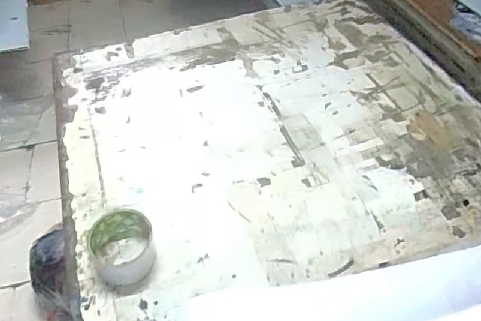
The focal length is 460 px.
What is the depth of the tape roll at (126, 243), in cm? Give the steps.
Endpoints: (121, 208), (121, 288)
Physical span ≈ 10.6 cm
Apparent span = 288 - 208 = 80 px
Depth = focal length × physical span / apparent span = 460 × 10.6 / 80 = 61.0 cm
